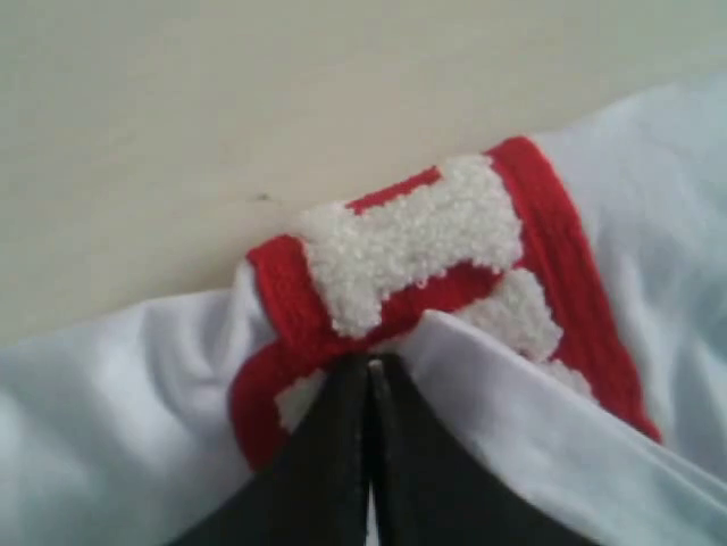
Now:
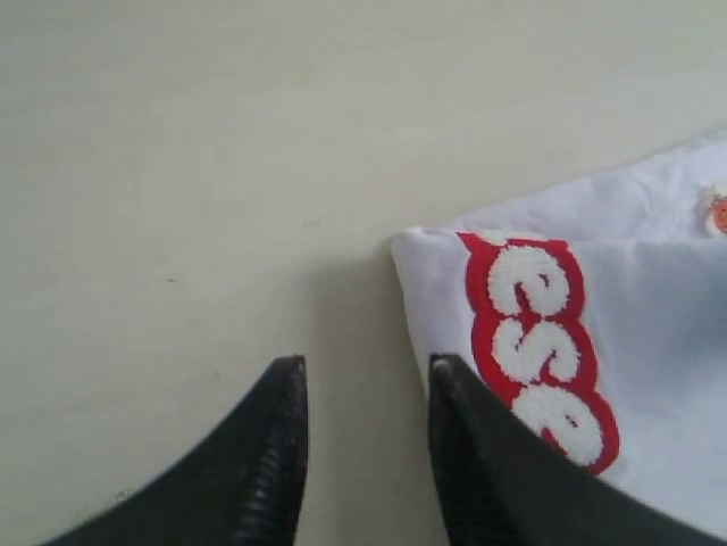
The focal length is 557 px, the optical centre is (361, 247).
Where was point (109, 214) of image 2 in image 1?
[111, 66]
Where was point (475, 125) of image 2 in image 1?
out of view
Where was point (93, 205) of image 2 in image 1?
[73, 49]
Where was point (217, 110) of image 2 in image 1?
out of view
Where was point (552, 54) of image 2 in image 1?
out of view
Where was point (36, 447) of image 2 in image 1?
out of view
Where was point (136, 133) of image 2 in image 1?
out of view
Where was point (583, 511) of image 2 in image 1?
on the gripper
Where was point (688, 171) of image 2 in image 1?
out of view
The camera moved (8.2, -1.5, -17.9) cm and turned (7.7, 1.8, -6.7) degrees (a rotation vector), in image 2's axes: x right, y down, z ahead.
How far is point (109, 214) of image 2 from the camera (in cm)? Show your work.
Same point in image 1: (111, 66)
Lens distortion: small
Corrected for the turn = (111, 66) rotated by (-7.7, -1.8, 6.7) degrees = (118, 116)
Disparity in y = 116 - 214 = -98 px
Pixels from centre = 116 - 247 = -131 px
Depth = (focal length · move down - pixels from centre · move ahead) / disparity = (557 · (-1.5) - (-131) · (-17.9)) / (-98) = (-835.5 - 2344.9) / (-98) = -3180.4 / (-98) = 32.5 cm
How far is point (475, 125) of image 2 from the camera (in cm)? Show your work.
Same point in image 1: out of view, so can't triangulate
Depth by eye ≈ 38.5 cm
